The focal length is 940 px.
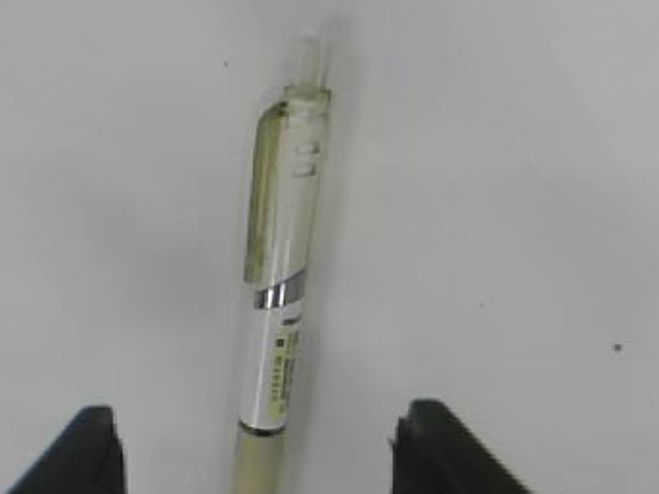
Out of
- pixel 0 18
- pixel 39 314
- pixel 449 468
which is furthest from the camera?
pixel 39 314

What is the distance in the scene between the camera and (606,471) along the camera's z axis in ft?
0.81

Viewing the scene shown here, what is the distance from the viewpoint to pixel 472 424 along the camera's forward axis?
0.797 feet

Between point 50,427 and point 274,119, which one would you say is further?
point 50,427

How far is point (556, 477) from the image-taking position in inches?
9.76

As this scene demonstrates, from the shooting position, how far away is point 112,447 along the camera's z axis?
10.4 cm

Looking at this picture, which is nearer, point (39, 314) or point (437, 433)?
point (437, 433)

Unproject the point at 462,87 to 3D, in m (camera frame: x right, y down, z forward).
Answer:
(0.030, -0.037, 0.217)

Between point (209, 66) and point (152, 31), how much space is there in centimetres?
1.5

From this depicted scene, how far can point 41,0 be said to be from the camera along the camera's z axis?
0.21 m

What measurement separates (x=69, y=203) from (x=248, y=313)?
50mm

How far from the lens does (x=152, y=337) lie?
23.2 cm

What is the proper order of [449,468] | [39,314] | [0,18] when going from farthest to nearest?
1. [39,314]
2. [0,18]
3. [449,468]

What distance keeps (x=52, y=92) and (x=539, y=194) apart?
0.12m

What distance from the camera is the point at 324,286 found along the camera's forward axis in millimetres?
231

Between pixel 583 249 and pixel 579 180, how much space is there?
0.02 m

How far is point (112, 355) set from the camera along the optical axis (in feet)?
0.77

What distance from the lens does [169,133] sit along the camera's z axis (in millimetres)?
218

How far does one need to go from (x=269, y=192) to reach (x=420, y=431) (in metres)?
0.11

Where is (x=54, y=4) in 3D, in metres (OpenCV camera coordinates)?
(-0.062, -0.055, 0.208)

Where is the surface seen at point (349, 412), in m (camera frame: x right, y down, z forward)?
(0.005, 0.042, 0.241)

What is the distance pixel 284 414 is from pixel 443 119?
8.0 centimetres

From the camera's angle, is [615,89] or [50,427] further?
[50,427]
